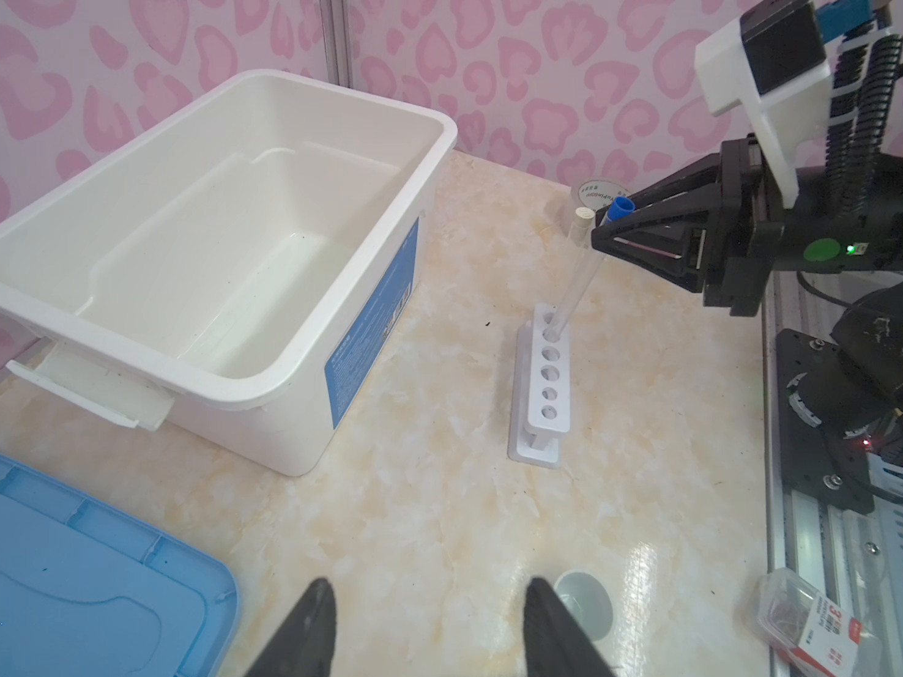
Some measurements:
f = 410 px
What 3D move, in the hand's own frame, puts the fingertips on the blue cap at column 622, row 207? 145 millimeters right, 51 millimeters up and 246 millimeters forward
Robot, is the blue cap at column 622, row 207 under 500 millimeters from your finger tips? yep
